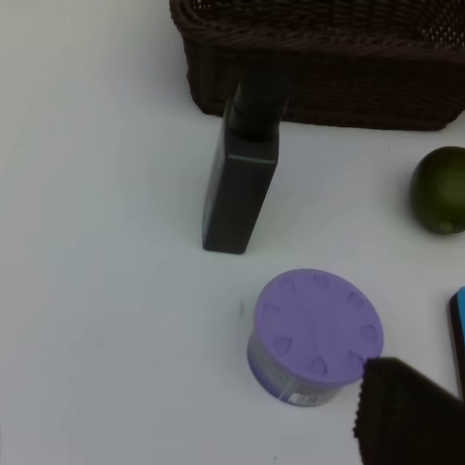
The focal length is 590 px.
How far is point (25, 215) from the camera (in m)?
0.45
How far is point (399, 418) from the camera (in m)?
0.10
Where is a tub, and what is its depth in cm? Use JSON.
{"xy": [317, 335], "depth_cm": 34.7}
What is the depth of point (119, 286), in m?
0.42
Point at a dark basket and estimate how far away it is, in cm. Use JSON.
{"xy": [311, 79], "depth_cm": 47.4}
